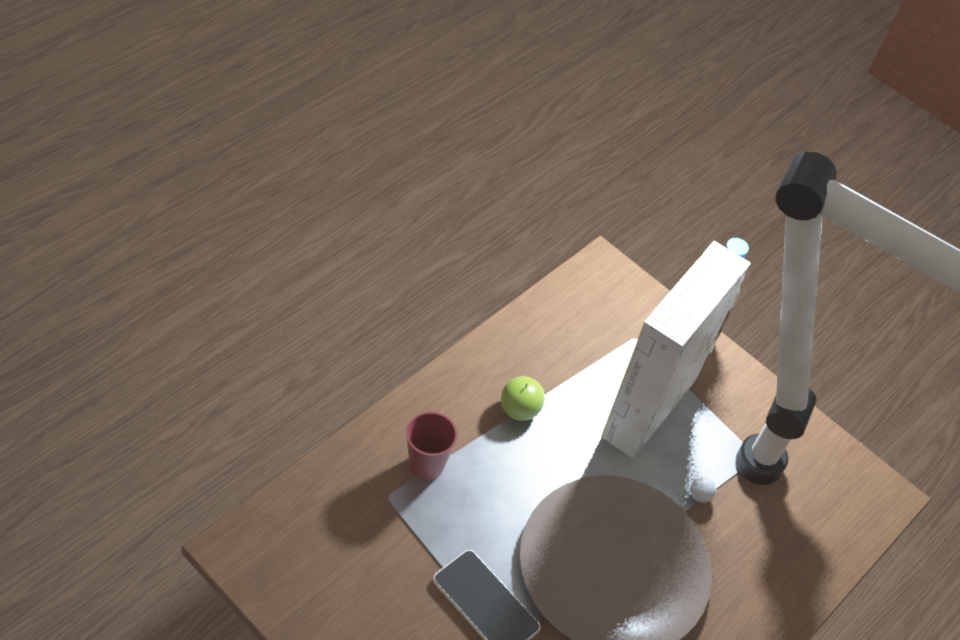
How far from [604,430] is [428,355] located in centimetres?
86.3

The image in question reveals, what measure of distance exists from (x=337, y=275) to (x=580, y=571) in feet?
3.94

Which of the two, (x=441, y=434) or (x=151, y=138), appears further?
(x=151, y=138)

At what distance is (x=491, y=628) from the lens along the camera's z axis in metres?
1.54

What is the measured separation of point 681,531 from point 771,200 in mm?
1473

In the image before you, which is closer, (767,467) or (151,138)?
(767,467)

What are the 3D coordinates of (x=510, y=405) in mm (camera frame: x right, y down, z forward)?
(43, 122, 1710)

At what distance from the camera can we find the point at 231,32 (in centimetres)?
306.6

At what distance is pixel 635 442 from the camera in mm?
1700

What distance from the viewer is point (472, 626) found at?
60.91 inches

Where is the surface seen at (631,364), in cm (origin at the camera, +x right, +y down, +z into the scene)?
(20.1, 5.9, 159.3)

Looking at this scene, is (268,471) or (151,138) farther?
(151,138)

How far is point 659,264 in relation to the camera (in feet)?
9.08

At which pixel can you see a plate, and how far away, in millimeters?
(615, 561), 1625 millimeters

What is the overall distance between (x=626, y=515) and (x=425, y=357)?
37.13 inches

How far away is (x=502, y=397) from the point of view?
1724mm

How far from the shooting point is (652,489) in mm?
1685

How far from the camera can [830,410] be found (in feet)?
8.46

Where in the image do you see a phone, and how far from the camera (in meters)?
(485, 600), 1.565 meters
